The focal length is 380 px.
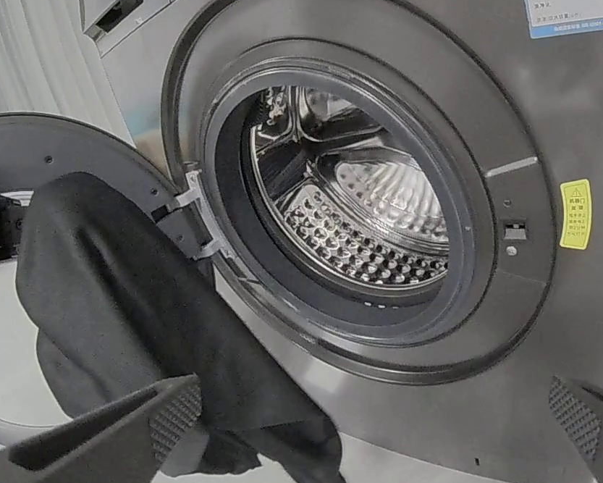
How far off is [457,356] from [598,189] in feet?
0.787

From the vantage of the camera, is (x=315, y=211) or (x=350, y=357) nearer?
(x=350, y=357)

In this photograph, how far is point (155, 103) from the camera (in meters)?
0.441

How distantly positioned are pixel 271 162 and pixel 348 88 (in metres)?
0.378

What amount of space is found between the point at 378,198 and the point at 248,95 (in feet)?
1.260

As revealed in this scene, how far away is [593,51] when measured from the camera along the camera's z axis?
0.155m

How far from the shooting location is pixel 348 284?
526 millimetres

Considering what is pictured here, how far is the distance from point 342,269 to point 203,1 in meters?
0.395

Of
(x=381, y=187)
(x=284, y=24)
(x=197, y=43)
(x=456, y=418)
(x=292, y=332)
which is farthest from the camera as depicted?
(x=381, y=187)

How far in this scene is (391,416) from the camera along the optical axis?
1.717ft

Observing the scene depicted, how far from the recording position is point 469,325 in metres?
0.342

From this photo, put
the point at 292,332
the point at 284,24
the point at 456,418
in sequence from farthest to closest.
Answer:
the point at 292,332, the point at 456,418, the point at 284,24

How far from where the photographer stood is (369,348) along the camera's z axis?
462 mm

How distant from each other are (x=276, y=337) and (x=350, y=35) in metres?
0.454

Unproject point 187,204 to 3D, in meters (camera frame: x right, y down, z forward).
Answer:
(-0.154, -0.047, 0.500)

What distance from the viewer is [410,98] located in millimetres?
255

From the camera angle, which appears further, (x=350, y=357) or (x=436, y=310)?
(x=350, y=357)

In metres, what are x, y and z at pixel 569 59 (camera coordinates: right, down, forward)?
(0.153, -0.104, 0.166)

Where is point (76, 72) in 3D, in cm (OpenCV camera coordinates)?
(-97.6, -67.5, 139.1)

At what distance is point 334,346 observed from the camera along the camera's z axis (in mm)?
507

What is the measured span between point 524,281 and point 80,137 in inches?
19.07

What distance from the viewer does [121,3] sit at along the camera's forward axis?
0.366 m
